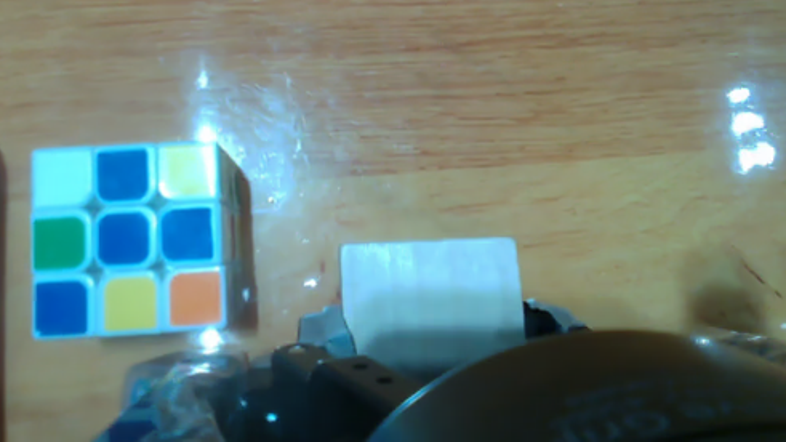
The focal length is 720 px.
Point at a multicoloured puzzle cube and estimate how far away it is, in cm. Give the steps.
Position in the image: (141, 241)
Edges: (134, 144), (143, 333)
Size in pixels = sqrt((143 - 134)^2 + (333 - 144)^2) = 189 px
Physical size ≈ 5.4 cm
Distance = focal length * physical size / size in pixels = 720 * 5.4 / 189 = 20.6 cm
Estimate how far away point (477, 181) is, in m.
0.268
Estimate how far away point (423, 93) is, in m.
0.273
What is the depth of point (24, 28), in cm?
27.8
